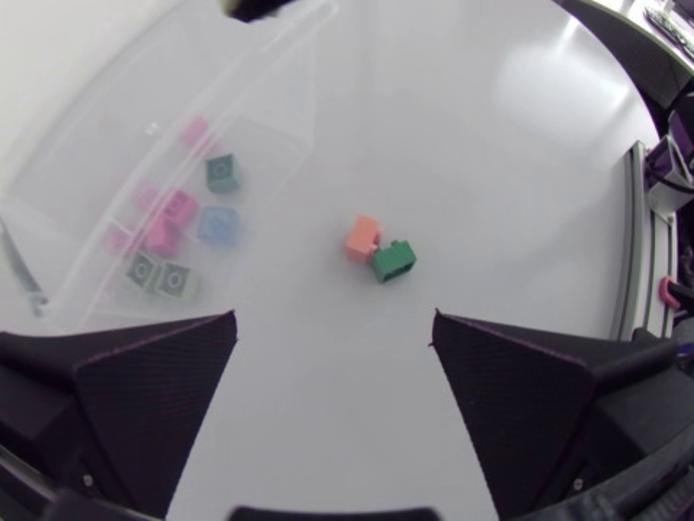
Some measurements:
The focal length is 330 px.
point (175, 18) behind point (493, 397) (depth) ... 38.5 cm
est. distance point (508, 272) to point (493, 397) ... 25.2 cm
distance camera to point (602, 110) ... 36.4 cm
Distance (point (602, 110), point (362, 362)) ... 51.6 cm
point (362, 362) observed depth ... 26.9 cm
